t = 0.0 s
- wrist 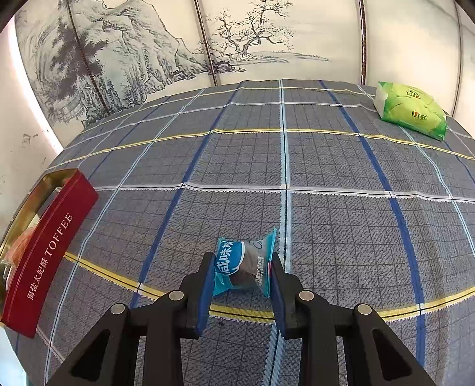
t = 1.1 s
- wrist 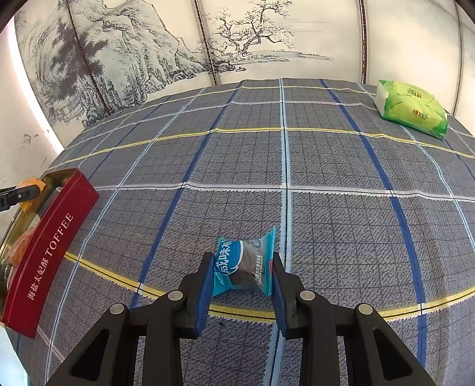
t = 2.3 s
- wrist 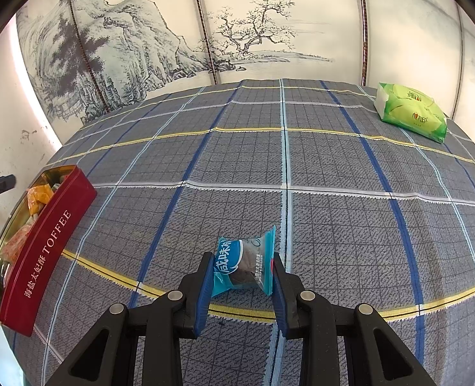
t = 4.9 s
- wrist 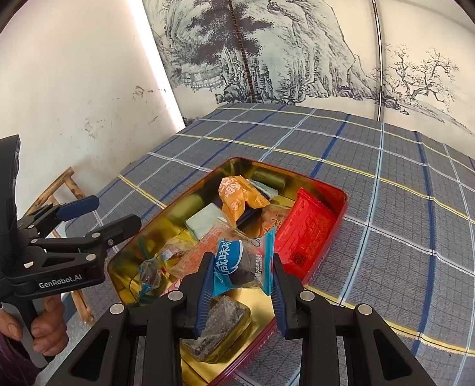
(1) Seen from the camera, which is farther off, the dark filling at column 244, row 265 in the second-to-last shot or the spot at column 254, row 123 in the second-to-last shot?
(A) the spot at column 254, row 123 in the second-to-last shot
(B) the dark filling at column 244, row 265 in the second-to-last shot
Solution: A
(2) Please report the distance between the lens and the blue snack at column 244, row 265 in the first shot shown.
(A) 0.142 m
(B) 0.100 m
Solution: B
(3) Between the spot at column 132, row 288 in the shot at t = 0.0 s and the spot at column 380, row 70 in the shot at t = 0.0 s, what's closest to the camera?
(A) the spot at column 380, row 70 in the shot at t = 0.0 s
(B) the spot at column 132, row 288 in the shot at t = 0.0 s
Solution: B
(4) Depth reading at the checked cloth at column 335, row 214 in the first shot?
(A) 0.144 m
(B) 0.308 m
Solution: A
